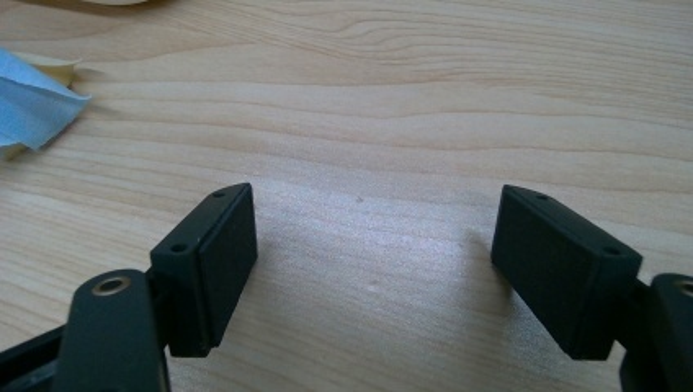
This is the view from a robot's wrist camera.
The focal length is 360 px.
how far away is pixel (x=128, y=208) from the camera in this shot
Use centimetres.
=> Approximately 11.0 centimetres.
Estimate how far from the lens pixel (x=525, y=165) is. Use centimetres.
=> Approximately 11.8 centimetres.
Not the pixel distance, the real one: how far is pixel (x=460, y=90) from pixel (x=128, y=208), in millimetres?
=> Approximately 122 millimetres.
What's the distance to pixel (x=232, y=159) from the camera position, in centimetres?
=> Approximately 11.9 centimetres.
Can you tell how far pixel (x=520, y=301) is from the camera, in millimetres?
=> Approximately 96 millimetres.
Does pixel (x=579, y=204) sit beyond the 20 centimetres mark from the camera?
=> No.
